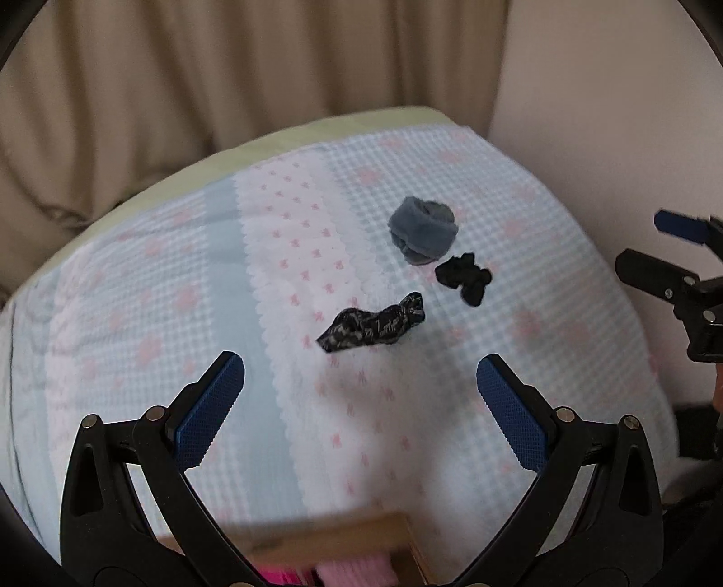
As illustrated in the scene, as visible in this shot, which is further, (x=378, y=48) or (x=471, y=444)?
(x=378, y=48)

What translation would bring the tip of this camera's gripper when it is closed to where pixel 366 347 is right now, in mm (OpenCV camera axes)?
(6, 43, 174)

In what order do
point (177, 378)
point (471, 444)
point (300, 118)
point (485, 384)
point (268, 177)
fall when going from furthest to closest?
point (300, 118) → point (268, 177) → point (177, 378) → point (471, 444) → point (485, 384)

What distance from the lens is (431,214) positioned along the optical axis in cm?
32.7

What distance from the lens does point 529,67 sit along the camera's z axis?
1.374 ft

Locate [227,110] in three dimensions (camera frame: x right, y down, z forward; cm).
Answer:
(-31.1, -38.8, 50.6)

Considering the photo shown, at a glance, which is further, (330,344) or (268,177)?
(268,177)

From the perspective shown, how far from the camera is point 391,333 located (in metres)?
0.298

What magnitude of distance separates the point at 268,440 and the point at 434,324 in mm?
229

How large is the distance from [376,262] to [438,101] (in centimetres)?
55.8

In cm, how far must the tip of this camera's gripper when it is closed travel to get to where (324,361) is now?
18.1

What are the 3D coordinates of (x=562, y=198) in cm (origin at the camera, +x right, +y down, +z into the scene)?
(47.1, -18.5, 51.2)

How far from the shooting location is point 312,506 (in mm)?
209

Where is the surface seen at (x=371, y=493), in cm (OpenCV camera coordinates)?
(1.0, 21.8, 21.8)

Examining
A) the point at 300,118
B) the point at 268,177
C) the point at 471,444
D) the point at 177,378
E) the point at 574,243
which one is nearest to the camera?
the point at 471,444

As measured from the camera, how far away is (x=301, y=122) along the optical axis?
60.7cm

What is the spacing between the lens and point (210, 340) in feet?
1.016

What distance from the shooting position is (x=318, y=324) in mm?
320

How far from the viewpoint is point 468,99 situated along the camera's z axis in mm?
595

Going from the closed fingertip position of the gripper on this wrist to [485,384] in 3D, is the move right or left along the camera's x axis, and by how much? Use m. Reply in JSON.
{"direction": "right", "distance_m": 0.051}

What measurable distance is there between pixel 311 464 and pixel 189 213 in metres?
0.450

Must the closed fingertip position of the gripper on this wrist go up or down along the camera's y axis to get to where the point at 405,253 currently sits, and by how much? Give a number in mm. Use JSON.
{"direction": "up", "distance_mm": 66}

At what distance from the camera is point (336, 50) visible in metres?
0.499

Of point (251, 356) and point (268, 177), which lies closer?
point (251, 356)

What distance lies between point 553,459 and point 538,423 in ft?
0.050

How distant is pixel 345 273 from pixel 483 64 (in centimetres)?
64.4

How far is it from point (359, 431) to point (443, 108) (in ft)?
2.506
